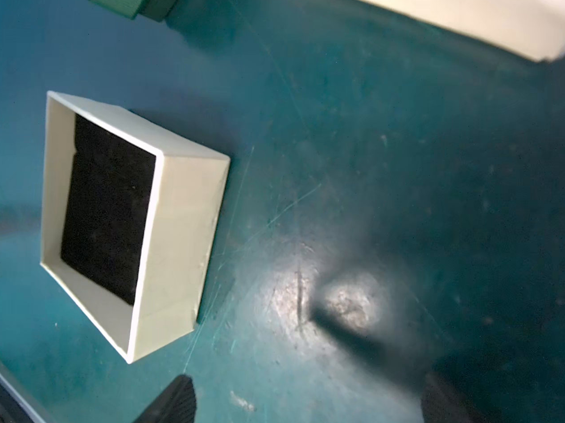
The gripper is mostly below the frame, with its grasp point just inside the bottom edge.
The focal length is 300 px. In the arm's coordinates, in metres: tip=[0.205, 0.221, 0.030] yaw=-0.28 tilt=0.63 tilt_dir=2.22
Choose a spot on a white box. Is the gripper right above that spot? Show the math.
White box: pixel (139, 327)
Going straight down, the gripper lands at: (330, 368)
Gap right in the picture ≈ -0.068 m
Gap up in the picture ≈ 0.013 m
Picture right, in the arm's axes = (cos(yaw), sin(yaw)) = (cos(-0.28), sin(-0.28)) = (0.961, -0.276)
Picture up, in the arm's axes = (-sin(yaw), cos(yaw)) = (0.276, 0.961)
Move = gap right × picture right + gap up × picture up = -0.068 × (0.961, -0.276) + 0.013 × (0.276, 0.961) = (-0.062, 0.031) m
Target = tip + move = (0.205, 0.221) + (-0.062, 0.031) = (0.143, 0.252) m
Distance to move = √((-0.062)² + 0.031²) = 0.069 m
Lined up (within 0.02 m)? 0.069 ≥ 0.02, so no
